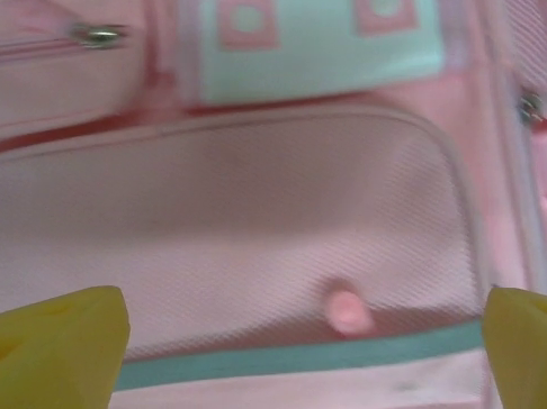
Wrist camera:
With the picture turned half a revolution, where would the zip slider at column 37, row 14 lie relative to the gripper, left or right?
right

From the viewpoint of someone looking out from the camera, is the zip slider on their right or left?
left

